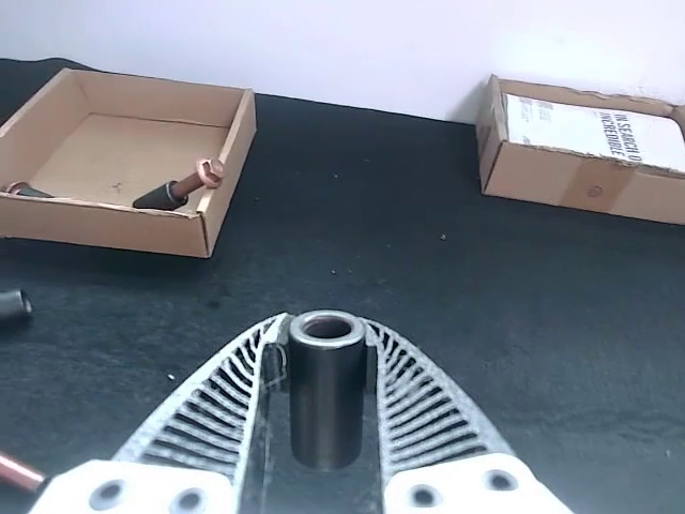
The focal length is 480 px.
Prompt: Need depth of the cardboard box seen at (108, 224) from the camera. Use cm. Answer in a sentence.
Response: From the viewpoint of this photo, the cardboard box seen at (108, 224) is 29.2 centimeters away.

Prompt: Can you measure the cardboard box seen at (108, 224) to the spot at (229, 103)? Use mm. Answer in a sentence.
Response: The spot at (229, 103) lies at a distance from the cardboard box seen at (108, 224) of about 153 millimeters.

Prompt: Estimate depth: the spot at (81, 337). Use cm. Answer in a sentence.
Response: In camera coordinates, the spot at (81, 337) has a depth of 26.3 centimeters.

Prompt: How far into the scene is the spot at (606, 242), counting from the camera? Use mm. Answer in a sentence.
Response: Relative to the camera, the spot at (606, 242) sits at a depth of 365 millimeters.

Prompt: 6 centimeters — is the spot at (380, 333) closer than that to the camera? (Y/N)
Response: N

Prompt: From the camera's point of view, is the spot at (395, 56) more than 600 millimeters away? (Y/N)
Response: N

